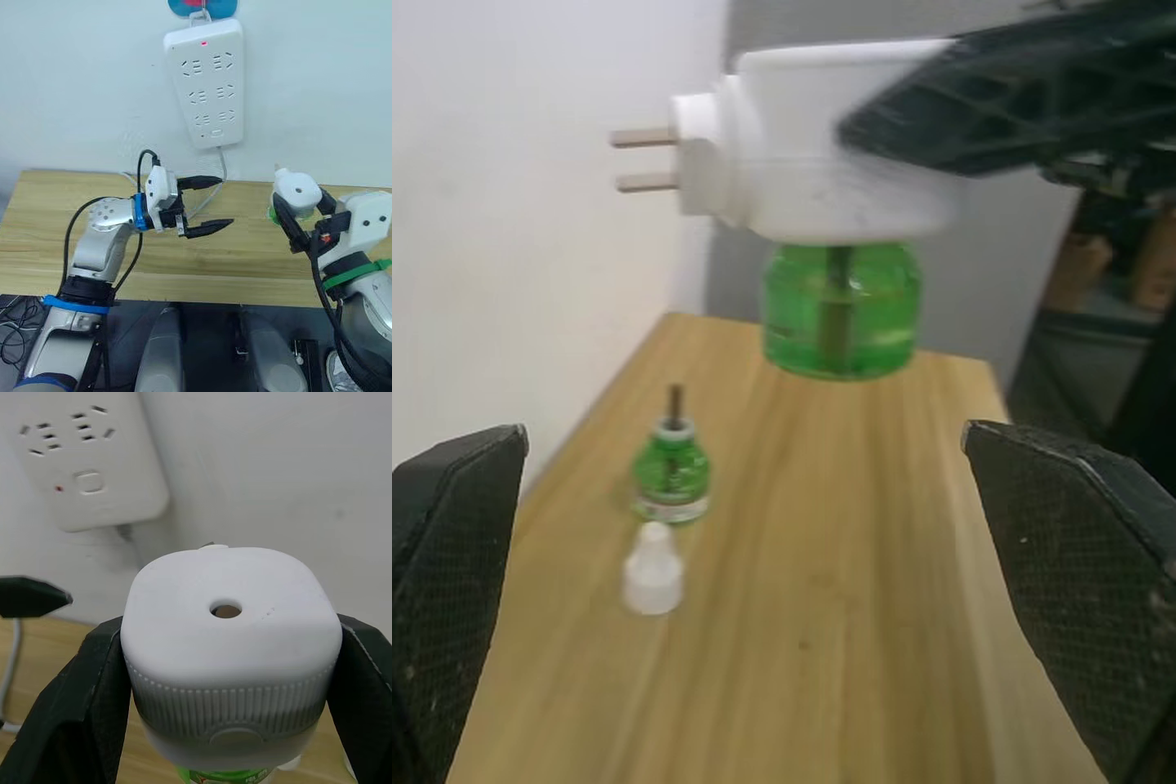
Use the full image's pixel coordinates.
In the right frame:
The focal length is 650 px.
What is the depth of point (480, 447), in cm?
8.6
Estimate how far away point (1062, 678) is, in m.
0.075
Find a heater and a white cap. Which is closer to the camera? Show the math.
Heater: at (817, 156), depth: about 13.1 cm
White cap: at (652, 569), depth: about 29.3 cm
Depths: 13.1 < 29.3
Answer: heater
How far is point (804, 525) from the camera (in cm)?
36.6
